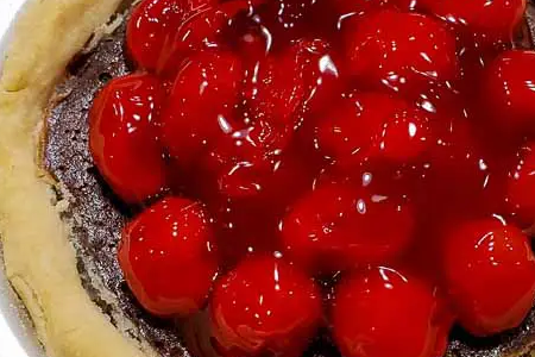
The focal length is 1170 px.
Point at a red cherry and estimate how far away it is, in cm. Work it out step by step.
Pixel: (346, 226)
Edges: (281, 231), (414, 223)
Size in pixels = √((414 - 281)² + (231 - 223)²) = 133 px
Real size ≈ 2.2 cm
Distance from the camera = focal length × real size / size in pixels = 1170 × 2.2 / 133 = 19.4 cm
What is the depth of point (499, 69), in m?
0.203
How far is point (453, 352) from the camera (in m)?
0.206
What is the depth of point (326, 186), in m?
0.194
